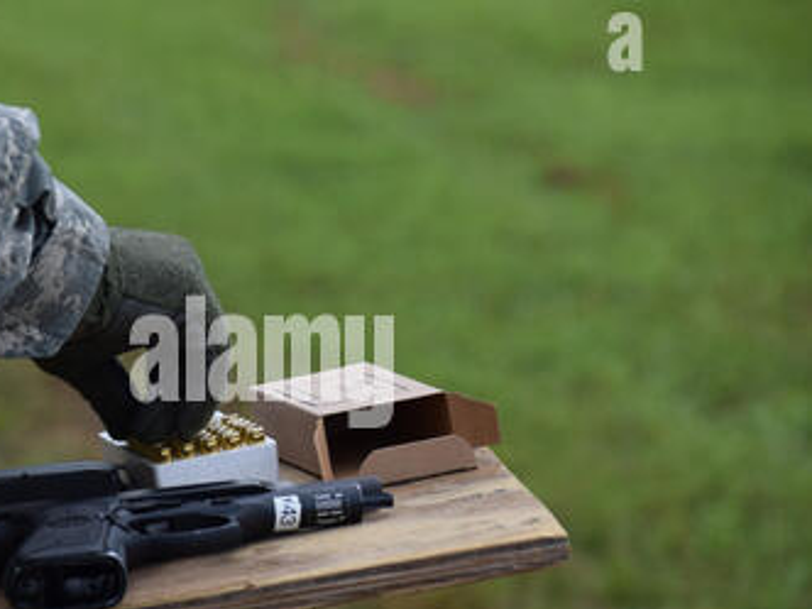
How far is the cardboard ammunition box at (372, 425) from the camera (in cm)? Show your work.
Opposite edges: (248, 414), (500, 432)
Physical size: about 15.3 cm
Apparent size = sqrt((500 - 248)^2 + (432 - 414)^2) = 253 px
Focal length: about 4980 px
Distance = focal length * physical size / apparent size = 4980 * 15.3 / 253 = 301.2 cm
